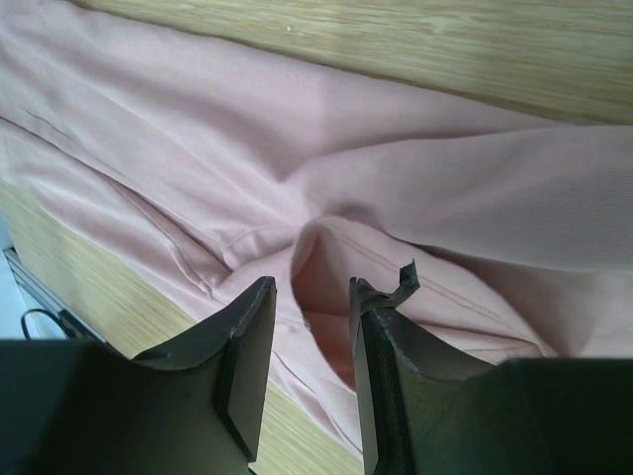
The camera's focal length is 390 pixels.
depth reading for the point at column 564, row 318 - 5.9 inches.
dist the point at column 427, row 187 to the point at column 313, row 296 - 3.6 inches.
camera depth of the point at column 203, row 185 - 9.7 inches.
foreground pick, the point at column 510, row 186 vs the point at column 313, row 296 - The point at column 510, row 186.
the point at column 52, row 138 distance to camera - 14.1 inches.
